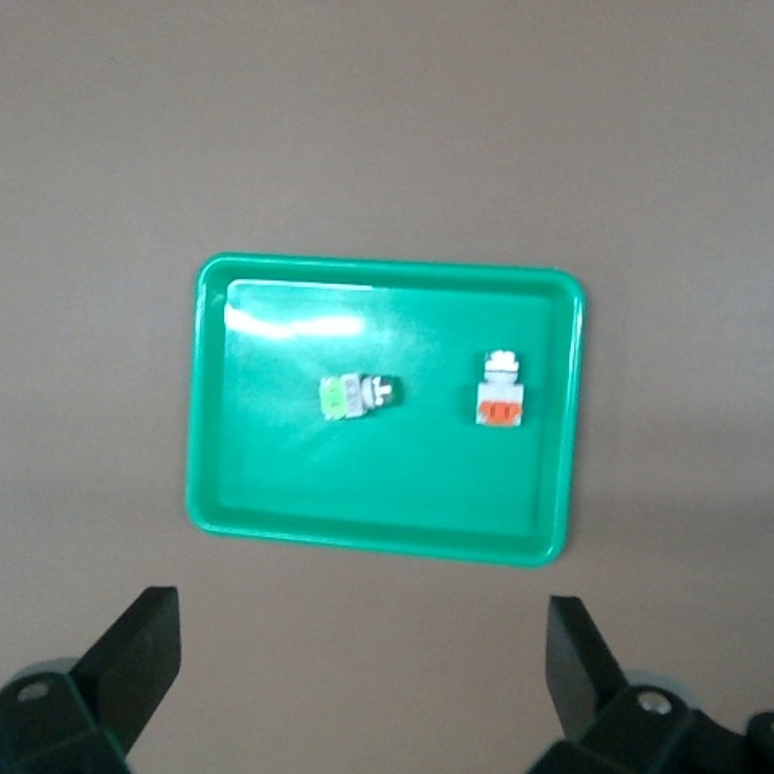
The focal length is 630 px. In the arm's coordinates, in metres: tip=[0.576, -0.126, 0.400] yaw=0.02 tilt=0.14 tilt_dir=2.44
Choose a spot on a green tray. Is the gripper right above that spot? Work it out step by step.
Green tray: pixel (410, 476)
Spot straight below the gripper: (439, 463)
Gap right in the picture ~ -0.026 m
Gap up in the picture ~ -0.011 m
Picture right, in the arm's axes = (cos(yaw), sin(yaw)) = (cos(0.02), sin(0.02)) = (1.000, 0.020)
Picture up, in the arm's axes = (-sin(yaw), cos(yaw)) = (-0.020, 1.000)
Move = gap right * picture right + gap up * picture up = -0.026 * (1.000, 0.020) + (-0.011) * (-0.020, 1.000) = (-0.026, -0.012) m
Target = tip + move = (0.576, -0.126) + (-0.026, -0.012) = (0.550, -0.138) m
Length of the move = sqrt((-0.026)**2 + (-0.012)**2) = 0.029 m
Lined up (within 0.02 m)? 0.029 >= 0.02, so no
